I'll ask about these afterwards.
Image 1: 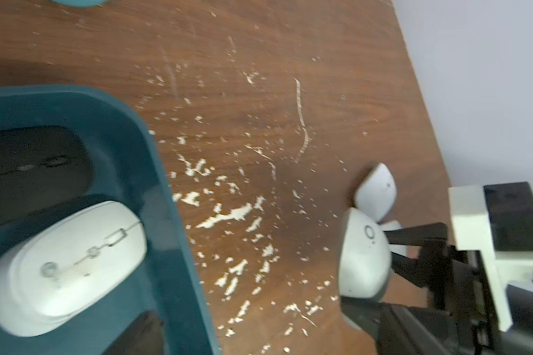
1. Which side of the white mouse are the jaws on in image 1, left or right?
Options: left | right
right
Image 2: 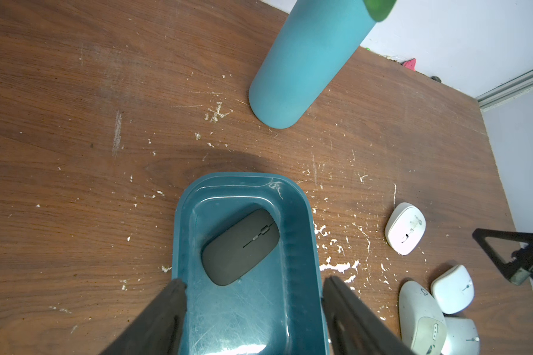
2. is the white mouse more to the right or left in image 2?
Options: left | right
right
